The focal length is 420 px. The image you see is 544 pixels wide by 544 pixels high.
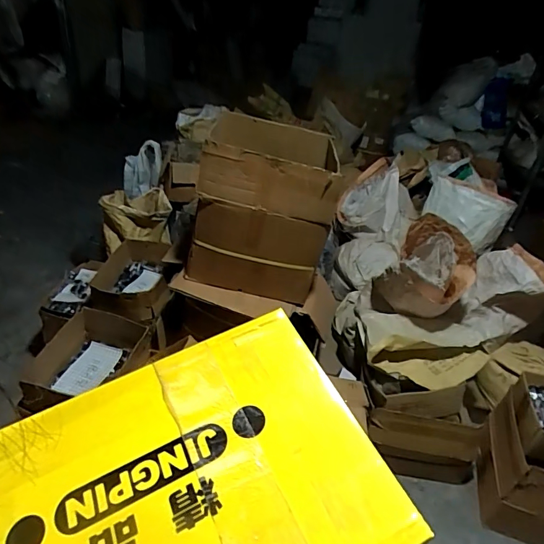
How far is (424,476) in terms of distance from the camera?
150.0cm

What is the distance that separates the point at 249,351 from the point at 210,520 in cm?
10.4

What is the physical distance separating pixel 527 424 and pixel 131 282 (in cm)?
142.5

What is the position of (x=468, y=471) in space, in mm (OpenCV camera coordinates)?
(704, 717, 1493)

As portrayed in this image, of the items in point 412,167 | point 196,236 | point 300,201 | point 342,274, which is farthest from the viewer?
point 412,167

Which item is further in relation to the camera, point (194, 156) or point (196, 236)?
point (194, 156)

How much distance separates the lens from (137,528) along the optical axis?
0.222 m

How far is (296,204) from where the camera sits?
3.747 feet

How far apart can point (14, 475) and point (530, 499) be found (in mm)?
1479

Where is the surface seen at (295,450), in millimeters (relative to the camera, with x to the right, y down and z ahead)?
(13, 103, 239)

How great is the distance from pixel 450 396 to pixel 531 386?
257 mm

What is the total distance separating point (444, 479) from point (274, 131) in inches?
53.26

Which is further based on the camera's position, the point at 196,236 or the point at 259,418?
the point at 196,236

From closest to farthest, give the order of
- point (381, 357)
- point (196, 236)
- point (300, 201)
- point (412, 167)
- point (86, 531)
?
1. point (86, 531)
2. point (300, 201)
3. point (196, 236)
4. point (381, 357)
5. point (412, 167)

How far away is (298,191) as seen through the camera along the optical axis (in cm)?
112.6

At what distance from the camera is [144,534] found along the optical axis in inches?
8.66

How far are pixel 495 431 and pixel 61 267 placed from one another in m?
2.002

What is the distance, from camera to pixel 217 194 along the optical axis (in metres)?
1.144

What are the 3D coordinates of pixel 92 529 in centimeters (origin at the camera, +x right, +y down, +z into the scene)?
(-9.6, 13.8, 22.3)

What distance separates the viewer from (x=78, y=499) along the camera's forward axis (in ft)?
0.765

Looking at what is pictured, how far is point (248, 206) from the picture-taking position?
45.25 inches

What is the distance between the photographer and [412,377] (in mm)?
1403

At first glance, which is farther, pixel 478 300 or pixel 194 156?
pixel 194 156
